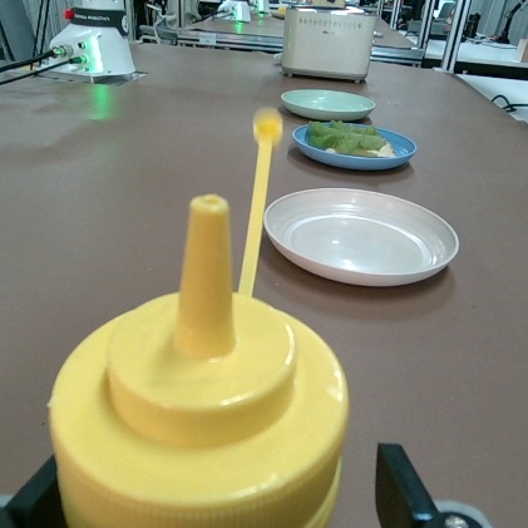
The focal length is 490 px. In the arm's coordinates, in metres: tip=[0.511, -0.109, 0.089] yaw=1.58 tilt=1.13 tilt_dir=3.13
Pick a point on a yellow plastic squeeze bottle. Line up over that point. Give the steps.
Yellow plastic squeeze bottle: at (198, 409)
Spot straight below the gripper: below the image
Gap right in the image ≈ -0.005 m
Gap up in the image ≈ -0.050 m (measured in the arm's xy plane; from this camera angle, the point appears above the landing spot)
Image right, in the arm's axes = (cos(yaw), sin(yaw)) = (cos(1.58), sin(1.58)) = (-0.009, 1.000)
Image up, in the arm's axes = (-sin(yaw), cos(yaw)) = (-1.000, -0.009)
Move = gap right * image right + gap up * image up = -0.005 * (-0.009, 1.000) + (-0.050) * (-1.000, -0.009) = (0.050, -0.005) m
New position = tip + move = (0.511, -0.109) + (0.050, -0.005) = (0.561, -0.114) m
Distance to move = sqrt(0.050^2 + (-0.005)^2) = 0.050 m
Lined up before moving (within 0.02 m)? 0.050 >= 0.02, so no
